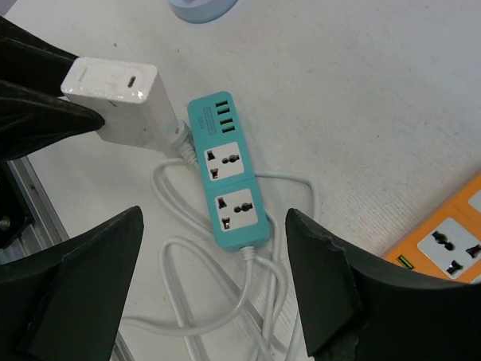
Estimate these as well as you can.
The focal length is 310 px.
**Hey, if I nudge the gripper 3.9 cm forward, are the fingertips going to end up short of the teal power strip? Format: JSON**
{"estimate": true}

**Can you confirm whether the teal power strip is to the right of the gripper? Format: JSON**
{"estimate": true}

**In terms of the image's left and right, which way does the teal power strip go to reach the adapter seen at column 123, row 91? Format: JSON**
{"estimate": "left"}

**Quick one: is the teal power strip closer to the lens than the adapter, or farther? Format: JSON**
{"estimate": "farther"}

